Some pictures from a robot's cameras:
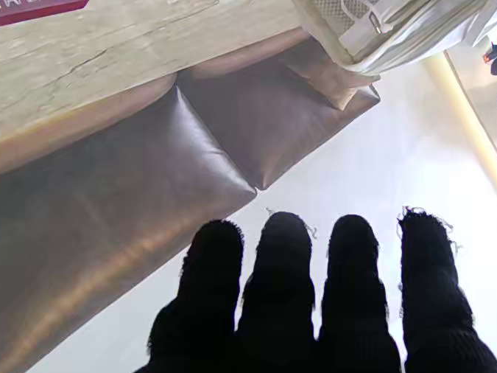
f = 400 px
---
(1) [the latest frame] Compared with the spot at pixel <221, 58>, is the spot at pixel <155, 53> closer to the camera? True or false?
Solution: true
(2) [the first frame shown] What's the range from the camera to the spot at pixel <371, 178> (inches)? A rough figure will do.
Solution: 31
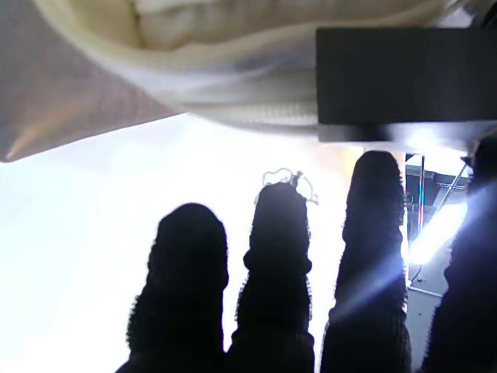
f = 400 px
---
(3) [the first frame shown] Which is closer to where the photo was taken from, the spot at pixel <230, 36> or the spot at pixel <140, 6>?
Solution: spot at pixel <140, 6>
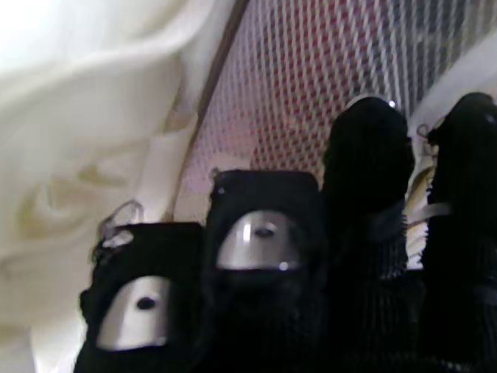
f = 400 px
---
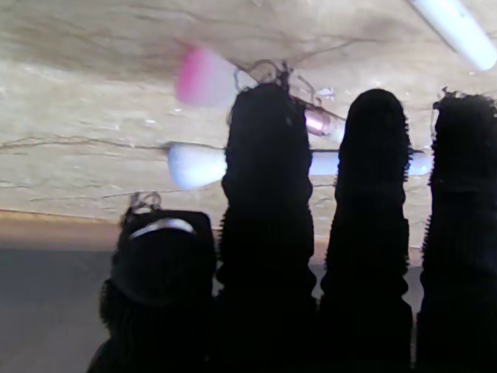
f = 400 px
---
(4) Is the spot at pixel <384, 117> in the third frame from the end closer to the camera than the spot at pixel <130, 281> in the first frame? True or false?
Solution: true
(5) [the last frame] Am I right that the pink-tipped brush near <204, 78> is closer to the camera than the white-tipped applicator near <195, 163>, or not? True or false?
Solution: true
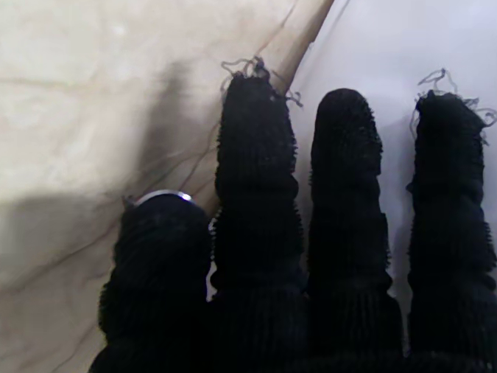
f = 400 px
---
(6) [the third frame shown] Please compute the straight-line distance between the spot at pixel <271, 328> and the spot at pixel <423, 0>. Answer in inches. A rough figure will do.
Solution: 4
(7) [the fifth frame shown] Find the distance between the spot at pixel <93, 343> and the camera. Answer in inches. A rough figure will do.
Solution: 5
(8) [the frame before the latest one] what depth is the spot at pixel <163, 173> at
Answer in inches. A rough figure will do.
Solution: 12
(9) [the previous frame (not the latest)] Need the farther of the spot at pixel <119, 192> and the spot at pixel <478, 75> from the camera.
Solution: spot at pixel <119, 192>
